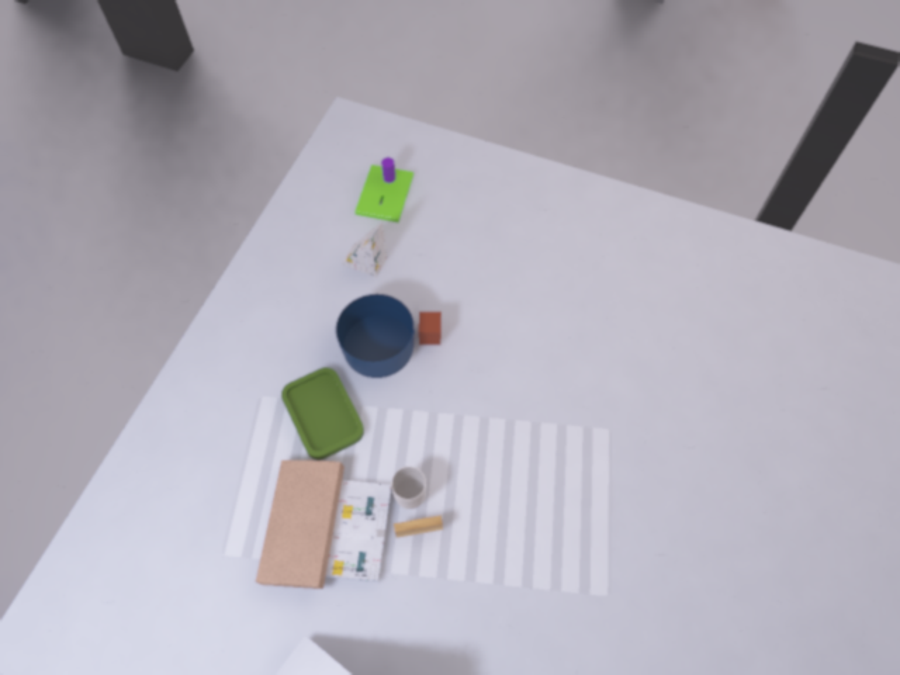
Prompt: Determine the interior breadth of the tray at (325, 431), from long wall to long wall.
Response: 8 cm

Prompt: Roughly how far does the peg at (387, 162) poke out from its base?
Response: 4 cm

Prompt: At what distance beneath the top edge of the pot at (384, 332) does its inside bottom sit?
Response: 6 cm

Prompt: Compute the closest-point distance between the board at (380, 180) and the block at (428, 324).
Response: 21 cm

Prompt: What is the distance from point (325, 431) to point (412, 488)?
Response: 16 cm

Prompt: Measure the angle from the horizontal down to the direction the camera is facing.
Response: 62°

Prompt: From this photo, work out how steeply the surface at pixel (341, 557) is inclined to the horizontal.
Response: 0°

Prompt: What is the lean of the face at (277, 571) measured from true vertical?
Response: 79°

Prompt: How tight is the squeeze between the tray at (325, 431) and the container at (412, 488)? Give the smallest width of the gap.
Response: 9 cm

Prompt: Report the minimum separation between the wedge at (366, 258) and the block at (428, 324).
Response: 12 cm

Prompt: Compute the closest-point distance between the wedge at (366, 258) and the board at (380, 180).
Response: 6 cm

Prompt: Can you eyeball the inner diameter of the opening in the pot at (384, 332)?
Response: 12 cm

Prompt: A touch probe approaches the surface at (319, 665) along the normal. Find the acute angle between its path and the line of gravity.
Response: 54°

